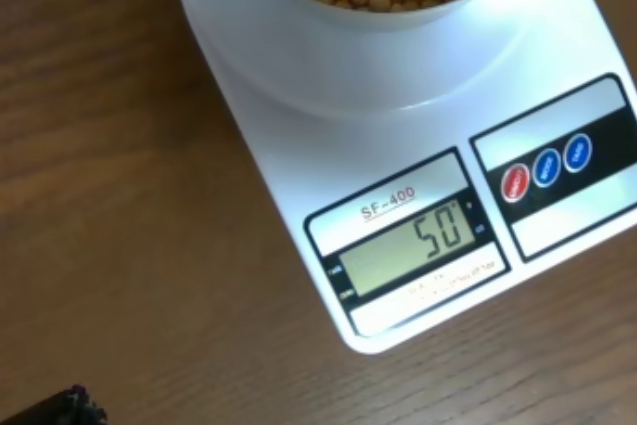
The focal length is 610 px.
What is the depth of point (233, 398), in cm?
25.0
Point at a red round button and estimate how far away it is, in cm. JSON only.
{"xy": [515, 180], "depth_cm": 24.4}
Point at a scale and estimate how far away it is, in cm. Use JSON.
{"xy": [450, 136], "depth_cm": 23.9}
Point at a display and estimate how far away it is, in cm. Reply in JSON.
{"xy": [429, 236], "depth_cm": 24.1}
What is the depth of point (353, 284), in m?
0.238
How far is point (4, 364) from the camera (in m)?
0.245
